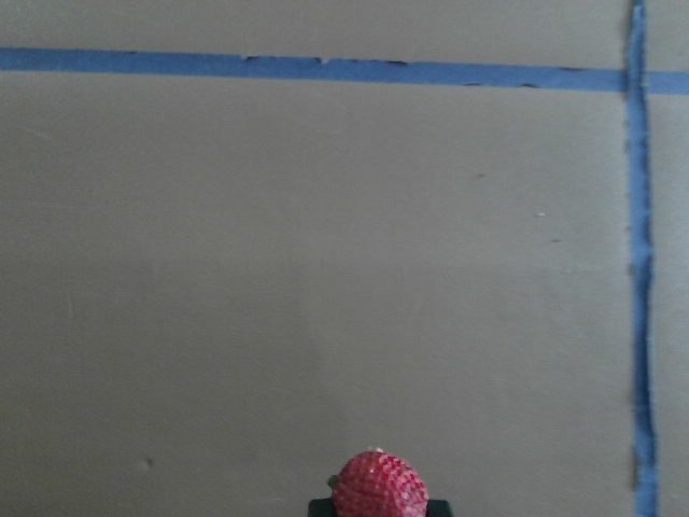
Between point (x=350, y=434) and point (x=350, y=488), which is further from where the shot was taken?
point (x=350, y=434)
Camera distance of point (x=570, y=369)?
0.202 meters
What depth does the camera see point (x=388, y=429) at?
0.196 meters
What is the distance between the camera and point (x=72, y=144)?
0.202 meters
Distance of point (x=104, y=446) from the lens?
0.191 meters
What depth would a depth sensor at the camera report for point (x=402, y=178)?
0.206 meters
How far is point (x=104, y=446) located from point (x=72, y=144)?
0.120 meters
